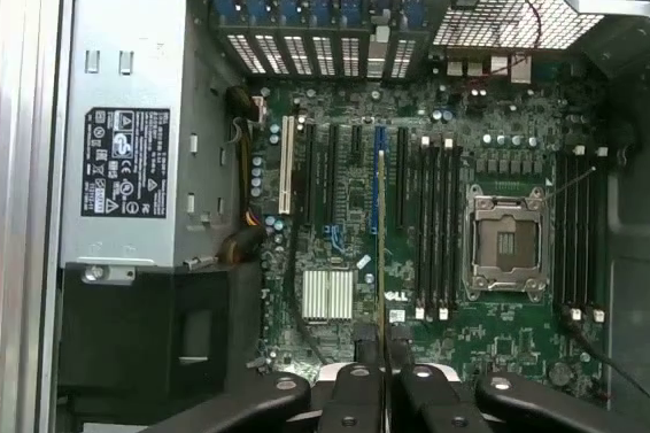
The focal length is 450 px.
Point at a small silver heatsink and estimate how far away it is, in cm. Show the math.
Position in the image: (326, 294)
Opposite edges: (302, 295), (353, 295)
Apparent span = 353 - 302 = 51 px
Actual span ≈ 4.4 cm
Depth = focal length * actual span / apparent span = 450 * 4.4 / 51 = 38.8 cm
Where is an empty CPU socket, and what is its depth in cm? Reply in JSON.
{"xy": [507, 244], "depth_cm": 40.3}
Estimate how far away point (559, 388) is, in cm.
39.8
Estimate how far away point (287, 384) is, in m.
0.100
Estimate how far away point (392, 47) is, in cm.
33.1
